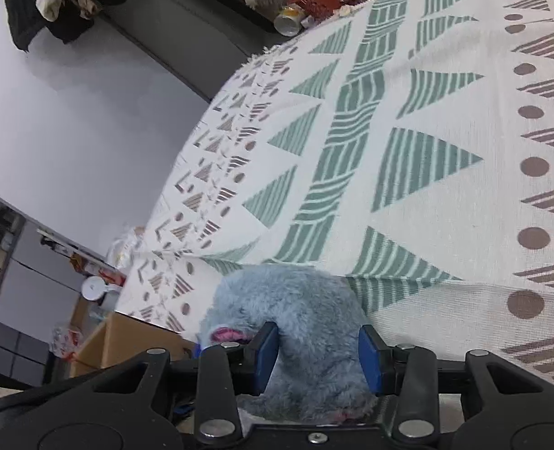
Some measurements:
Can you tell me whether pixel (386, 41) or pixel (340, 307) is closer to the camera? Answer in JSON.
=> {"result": "pixel (340, 307)"}
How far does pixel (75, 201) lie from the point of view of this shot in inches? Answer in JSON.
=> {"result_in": 48.9}
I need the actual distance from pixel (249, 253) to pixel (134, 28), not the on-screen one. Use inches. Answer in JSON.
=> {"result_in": 59.6}
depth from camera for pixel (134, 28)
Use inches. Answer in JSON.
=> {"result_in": 50.5}
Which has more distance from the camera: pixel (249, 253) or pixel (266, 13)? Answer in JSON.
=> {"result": "pixel (266, 13)"}
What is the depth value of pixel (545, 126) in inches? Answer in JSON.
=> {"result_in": 6.1}
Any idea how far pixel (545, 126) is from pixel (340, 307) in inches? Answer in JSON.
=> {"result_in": 6.6}
